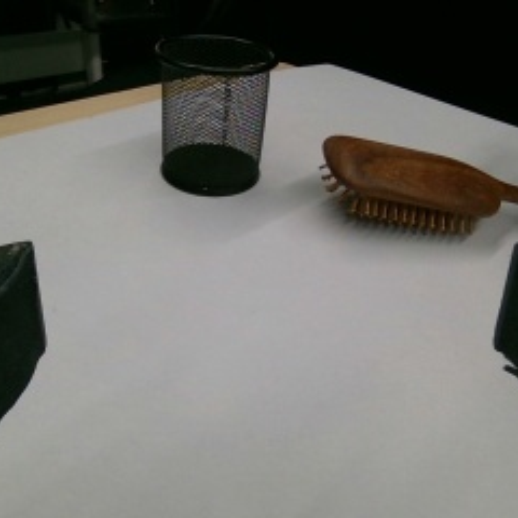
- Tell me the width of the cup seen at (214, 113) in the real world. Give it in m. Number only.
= 0.075
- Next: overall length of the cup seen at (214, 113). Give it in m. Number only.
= 0.128
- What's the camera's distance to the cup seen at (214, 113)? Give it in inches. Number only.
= 12.9
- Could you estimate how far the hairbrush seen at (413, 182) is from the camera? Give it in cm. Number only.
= 32.2
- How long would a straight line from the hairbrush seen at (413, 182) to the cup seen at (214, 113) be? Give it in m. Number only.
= 0.146
